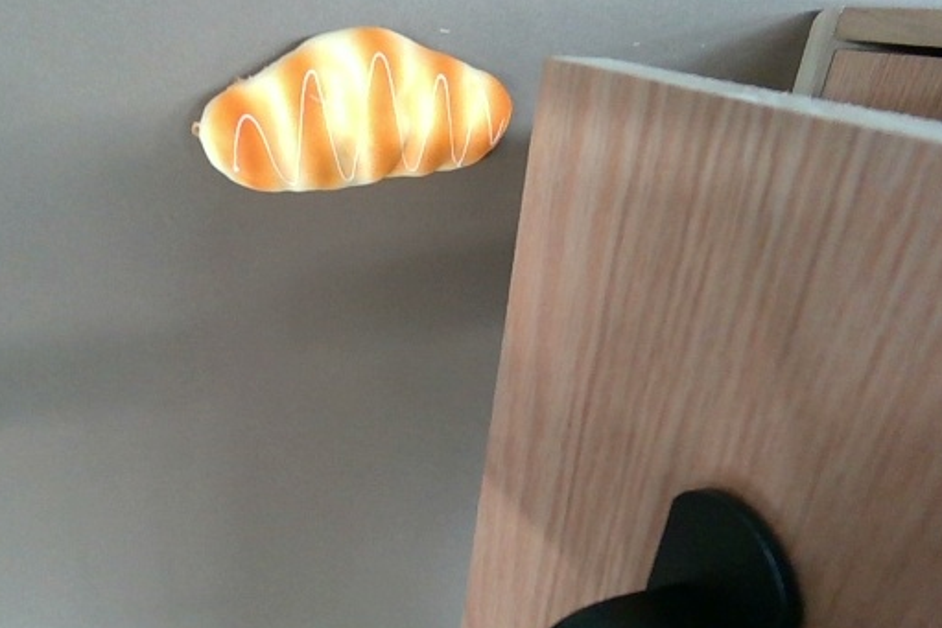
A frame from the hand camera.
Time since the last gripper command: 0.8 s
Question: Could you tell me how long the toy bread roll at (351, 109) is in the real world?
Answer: 134 millimeters.

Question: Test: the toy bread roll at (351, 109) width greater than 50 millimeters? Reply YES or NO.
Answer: YES.

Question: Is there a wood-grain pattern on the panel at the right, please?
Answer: Yes, the panel has a wood-grain pattern.

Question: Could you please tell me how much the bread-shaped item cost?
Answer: I'm sorry, but the photo can't tell me its price.

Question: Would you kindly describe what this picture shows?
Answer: The picture shows a bread-shaped item with white zigzag lines on a plain grey surface, beside a wood-grain panel with a black object in front of it.

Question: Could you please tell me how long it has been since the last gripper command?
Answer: 0.8 s

